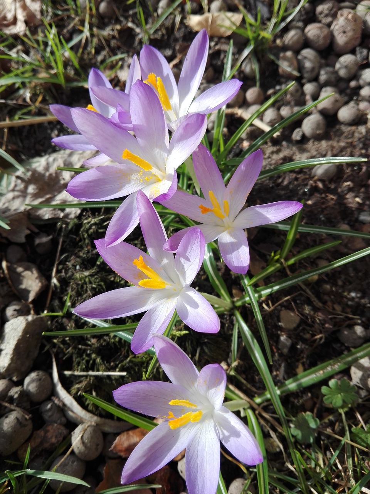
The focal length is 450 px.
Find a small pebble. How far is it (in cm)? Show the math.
Position in the image: (87, 441)
Endpoints: (85, 423), (89, 460)
Size in the image = √((89 - 85)² + (460 - 423)²) = 37 px
True size ≈ 1.6 cm
Distance = focal length · true size / size in the image = 450 · 1.6 / 37 = 19.5 cm
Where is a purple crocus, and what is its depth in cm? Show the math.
Position in the image: (135, 157)
Endpoints: (106, 243), (163, 110)
Size in the image = √((163 - 106)² + (243 - 110)²) = 145 px
True size ≈ 5.1 cm
Distance = focal length · true size / size in the image = 450 · 5.1 / 145 = 15.8 cm
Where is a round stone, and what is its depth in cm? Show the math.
Position in the image: (38, 386)
Endpoints: (37, 370), (38, 402)
Size in the image = √((38 - 37)² + (402 - 370)²) = 32 px
True size ≈ 1.4 cm
Distance = focal length · true size / size in the image = 450 · 1.4 / 32 = 19.7 cm
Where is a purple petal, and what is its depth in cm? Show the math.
Position in the image: (119, 303)
Endpoints: (73, 312), (162, 294)
Size in the image = √((162 - 73)² + (312 - 294)²) = 91 px
True size ≈ 3.2 cm
Distance = focal length · true size / size in the image = 450 · 3.2 / 91 = 15.8 cm
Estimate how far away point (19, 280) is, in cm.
22.7
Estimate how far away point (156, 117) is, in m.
0.155
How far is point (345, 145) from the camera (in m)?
0.217
